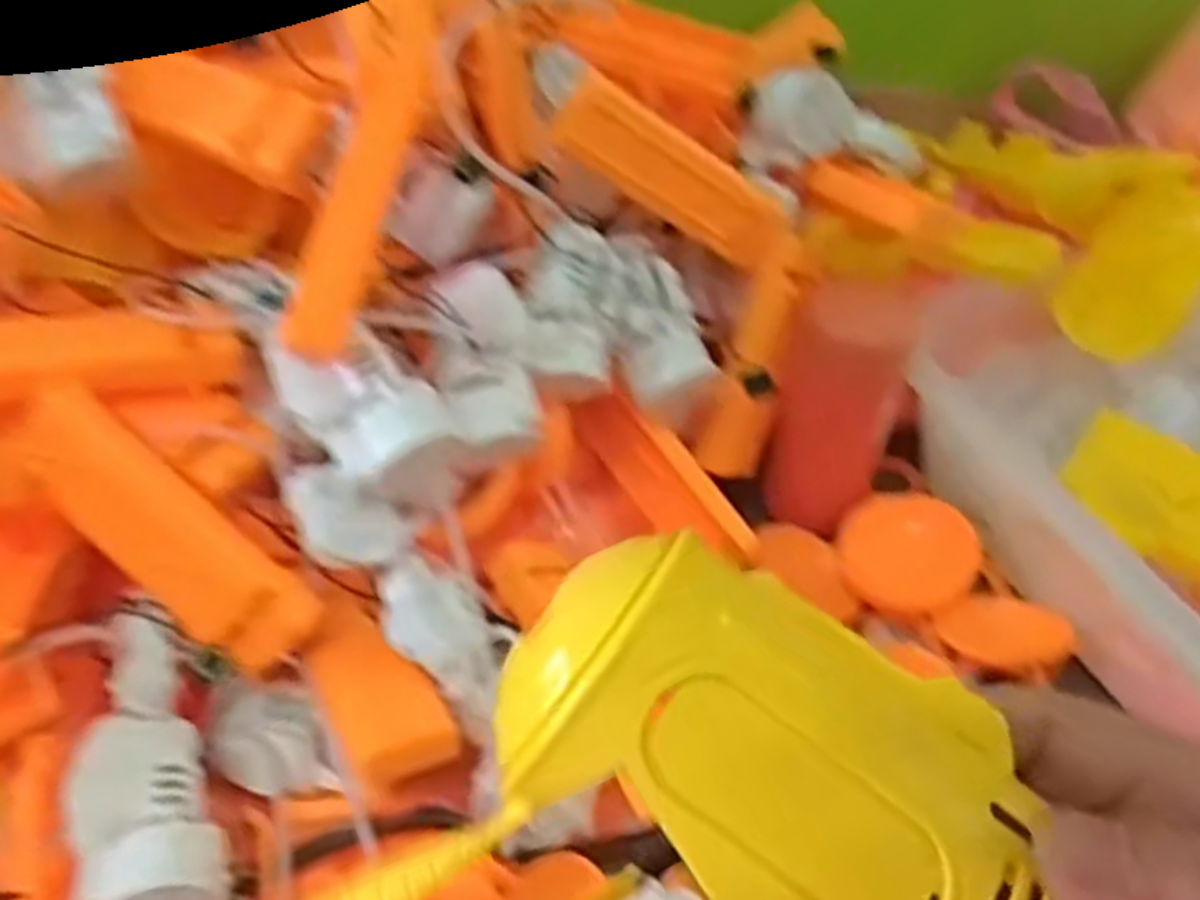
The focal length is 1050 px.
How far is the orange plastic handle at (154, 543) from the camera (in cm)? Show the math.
Edge pixels: (29, 414), (294, 649)
Real span ≈ 11.5 cm
Span in the image = √((294 - 29)² + (649 - 414)²) = 354 px
Depth = focal length · real span / span in the image = 1050 · 11.5 / 354 = 34.1 cm
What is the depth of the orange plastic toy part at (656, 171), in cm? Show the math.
Edge pixels: (566, 101), (770, 245)
Real span ≈ 10.3 cm
Span in the image = √((770 - 566)² + (245 - 101)²) = 250 px
Depth = focal length · real span / span in the image = 1050 · 10.3 / 250 = 43.3 cm
